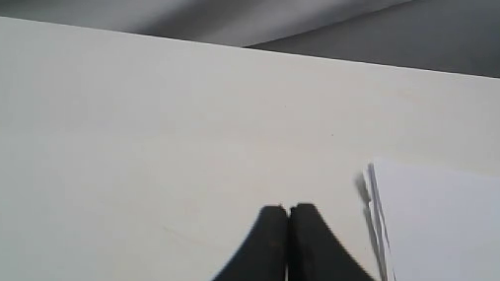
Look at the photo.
How much left-right adjustment before the fingers are lined up with the paper at (493, 260)? Reply in plain English.
The lateral shift required before the jaws line up with the paper at (493, 260) is 16.1 cm to the right.
As viewed from the wrist camera, by how much is the paper at (493, 260) above or below the gripper's line? Reply in plain English.
The up/down move of the end effector in its own frame that lines it up with the paper at (493, 260) is 15.7 cm down.
how much further does the gripper need to advance to be level with the paper at (493, 260)
Reply in plain English.
To be level with the paper at (493, 260), the gripper must still advance 21.9 cm.
